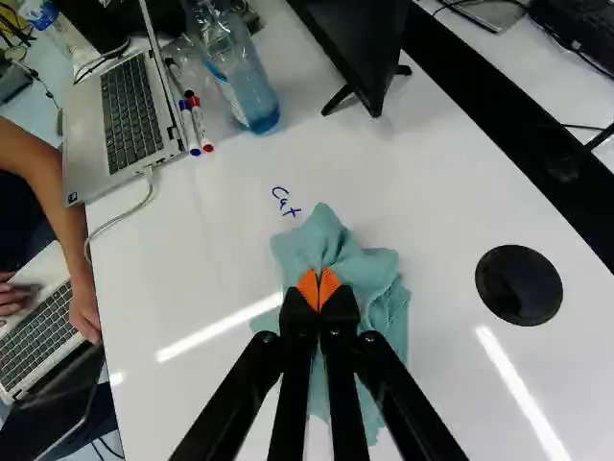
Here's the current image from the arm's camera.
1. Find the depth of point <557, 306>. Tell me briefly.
Close to 23.8 cm.
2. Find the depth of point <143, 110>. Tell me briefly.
Close to 40.3 cm.
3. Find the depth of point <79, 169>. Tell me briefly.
Close to 38.7 cm.
